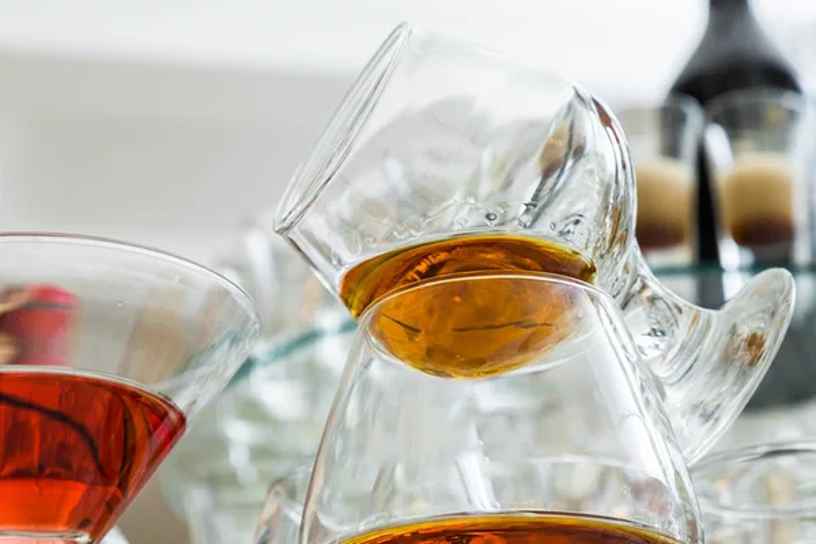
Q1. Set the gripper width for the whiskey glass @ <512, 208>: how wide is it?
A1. 76 millimetres

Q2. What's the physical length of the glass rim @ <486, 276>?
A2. 56 millimetres

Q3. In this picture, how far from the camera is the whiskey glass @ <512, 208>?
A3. 437 millimetres

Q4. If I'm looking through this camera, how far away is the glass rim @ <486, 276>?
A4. 406 millimetres

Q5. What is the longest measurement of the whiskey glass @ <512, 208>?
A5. 119 millimetres

